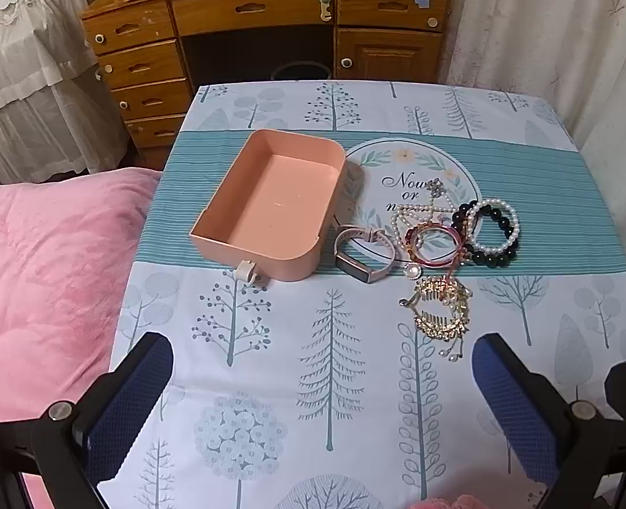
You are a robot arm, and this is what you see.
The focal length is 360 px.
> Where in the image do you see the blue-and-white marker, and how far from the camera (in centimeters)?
no blue-and-white marker in this image
> How far are point (381, 162) and point (603, 120) from each other (centimeters)? Just the number.
38.0
> Point (138, 198) further away than point (288, 180)? Reply YES or NO.
YES
> From where the camera sits, does point (483, 405) lie nearer than the pink tray? Reply YES or NO.
YES
